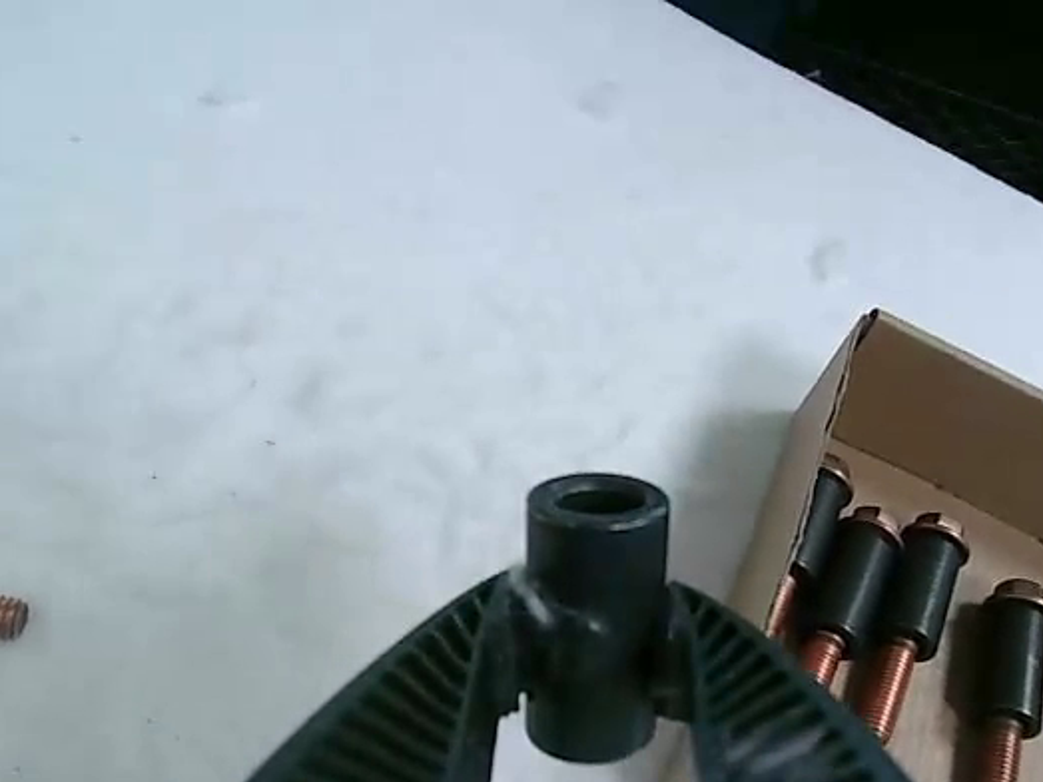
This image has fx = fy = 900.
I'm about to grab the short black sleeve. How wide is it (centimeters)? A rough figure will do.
~2 centimetres
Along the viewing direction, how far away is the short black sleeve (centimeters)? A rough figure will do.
~13 centimetres
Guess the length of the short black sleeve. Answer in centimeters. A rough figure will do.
~4 centimetres
